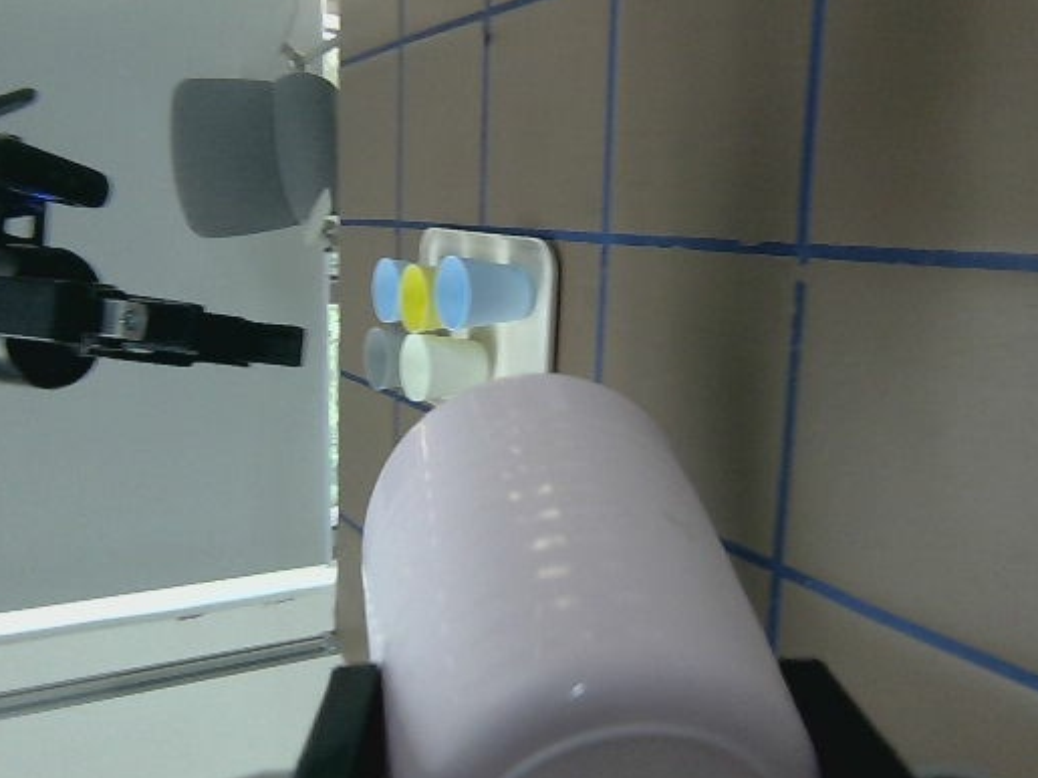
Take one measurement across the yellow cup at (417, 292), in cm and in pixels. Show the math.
Real size ≈ 7.4 cm
Edges: (414, 264), (421, 330)
Size in pixels = sqrt((421 - 414)^2 + (330 - 264)^2) = 66 px
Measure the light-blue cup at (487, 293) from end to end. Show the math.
Real size ≈ 10.6 cm
Edges: (436, 293), (535, 293)
Size in pixels = 535 - 436 = 99 px
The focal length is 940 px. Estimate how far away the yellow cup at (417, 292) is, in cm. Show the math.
Distance = focal length * real size / size in pixels = 940 * 7.4 / 66 = 105.4 cm
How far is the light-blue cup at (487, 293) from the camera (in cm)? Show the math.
Distance = focal length * real size / size in pixels = 940 * 10.6 / 99 = 100.6 cm
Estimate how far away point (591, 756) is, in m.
0.107
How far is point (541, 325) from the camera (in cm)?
97.4
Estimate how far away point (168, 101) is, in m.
2.170
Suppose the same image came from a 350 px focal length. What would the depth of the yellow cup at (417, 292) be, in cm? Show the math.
Distance = focal length * real size / size in pixels = 350 * 7.4 / 66 = 39.2 cm
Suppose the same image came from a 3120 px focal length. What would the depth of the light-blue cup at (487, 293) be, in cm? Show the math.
Distance = focal length * real size / size in pixels = 3120 * 10.6 / 99 = 334.1 cm
